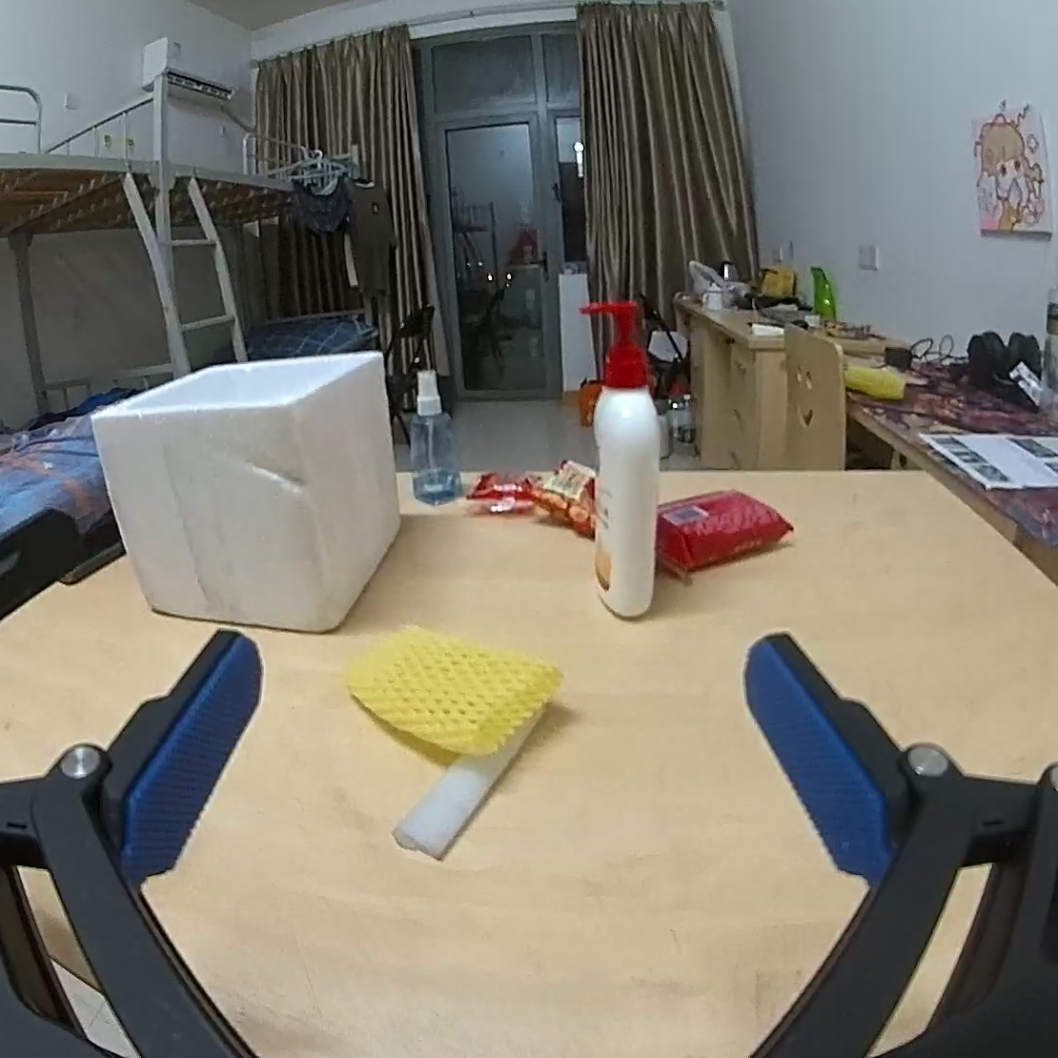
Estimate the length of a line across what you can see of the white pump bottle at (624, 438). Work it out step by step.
Real span ≈ 19.9 cm
Edges: (617, 300), (634, 619)
Apparent span = √((634 − 617)² + (619 − 300)²) = 319 px
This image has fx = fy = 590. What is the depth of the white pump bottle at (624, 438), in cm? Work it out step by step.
Distance = focal length × real span ÷ apparent span = 590 × 19.9 ÷ 319 = 36.8 cm
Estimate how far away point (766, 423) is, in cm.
159.8
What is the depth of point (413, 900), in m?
0.184
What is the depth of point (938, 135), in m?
1.074
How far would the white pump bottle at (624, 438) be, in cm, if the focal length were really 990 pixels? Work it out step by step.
Distance = focal length × real span ÷ apparent span = 990 × 19.9 ÷ 319 = 61.8 cm
